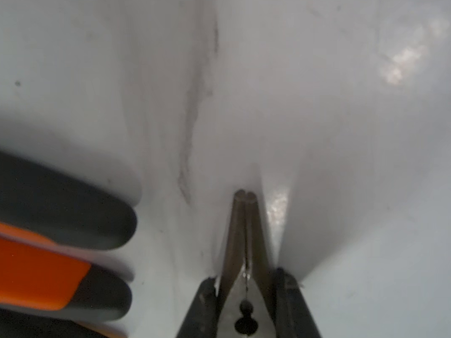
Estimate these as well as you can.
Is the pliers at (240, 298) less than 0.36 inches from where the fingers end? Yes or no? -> No
